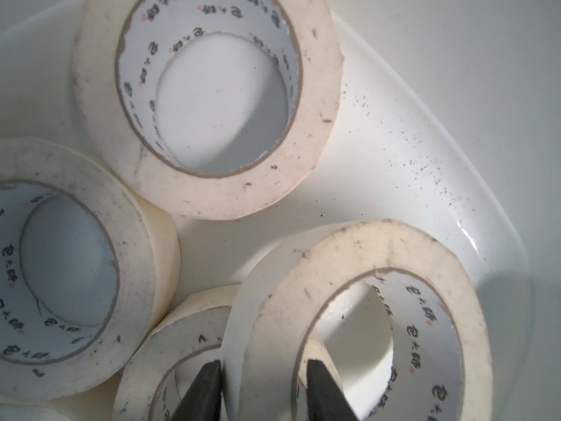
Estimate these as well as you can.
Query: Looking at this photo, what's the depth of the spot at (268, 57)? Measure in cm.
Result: About 13.8 cm.
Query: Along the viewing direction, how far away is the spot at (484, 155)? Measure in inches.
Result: I'd estimate 6.0 in.
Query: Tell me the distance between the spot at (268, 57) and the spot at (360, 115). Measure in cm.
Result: Looks like 6.1 cm.
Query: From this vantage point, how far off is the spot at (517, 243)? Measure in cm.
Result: About 15.7 cm.
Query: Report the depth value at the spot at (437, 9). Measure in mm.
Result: The depth is 139 mm.
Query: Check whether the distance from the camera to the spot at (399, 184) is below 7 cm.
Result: No.
